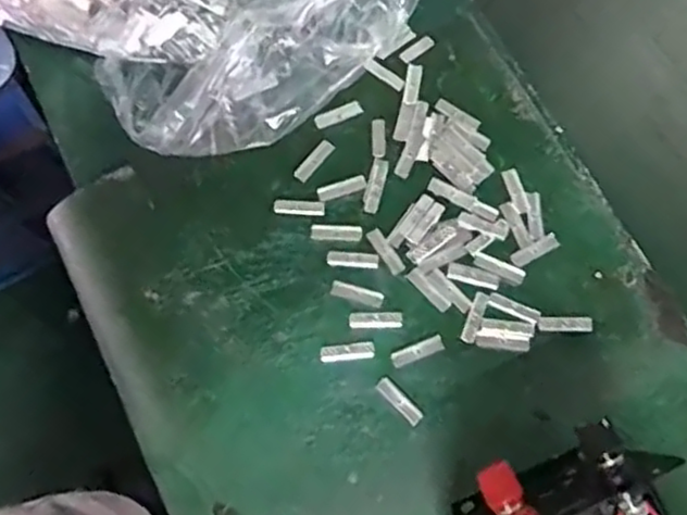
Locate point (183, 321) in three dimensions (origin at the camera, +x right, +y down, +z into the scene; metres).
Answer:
(-0.093, 0.037, 0.421)

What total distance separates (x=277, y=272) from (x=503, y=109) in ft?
0.582

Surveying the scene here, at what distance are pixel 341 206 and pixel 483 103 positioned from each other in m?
0.114

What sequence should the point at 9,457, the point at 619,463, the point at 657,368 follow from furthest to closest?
the point at 9,457 → the point at 657,368 → the point at 619,463

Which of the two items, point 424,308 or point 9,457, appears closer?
point 424,308

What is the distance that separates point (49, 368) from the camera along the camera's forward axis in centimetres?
122.5

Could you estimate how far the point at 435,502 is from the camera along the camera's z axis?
38.4 centimetres

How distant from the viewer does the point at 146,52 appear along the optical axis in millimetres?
451

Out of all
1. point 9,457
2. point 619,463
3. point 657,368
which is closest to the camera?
point 619,463

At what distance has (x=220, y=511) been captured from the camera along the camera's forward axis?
0.386 m

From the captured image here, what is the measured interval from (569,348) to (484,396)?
56 millimetres

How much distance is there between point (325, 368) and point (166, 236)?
4.87 inches

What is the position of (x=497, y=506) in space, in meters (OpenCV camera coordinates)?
(0.064, 0.103, 0.297)

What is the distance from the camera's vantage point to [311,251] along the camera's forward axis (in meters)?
0.431

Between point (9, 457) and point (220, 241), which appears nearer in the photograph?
point (220, 241)

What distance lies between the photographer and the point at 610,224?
43.2 cm

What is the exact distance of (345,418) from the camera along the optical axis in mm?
401

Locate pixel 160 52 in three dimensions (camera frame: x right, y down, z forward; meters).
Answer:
(-0.116, -0.130, 0.458)

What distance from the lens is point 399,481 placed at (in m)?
0.388

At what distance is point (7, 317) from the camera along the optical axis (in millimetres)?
1230

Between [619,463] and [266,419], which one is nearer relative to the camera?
[619,463]

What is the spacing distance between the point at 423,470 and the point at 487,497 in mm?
94

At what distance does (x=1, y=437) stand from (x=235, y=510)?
945mm
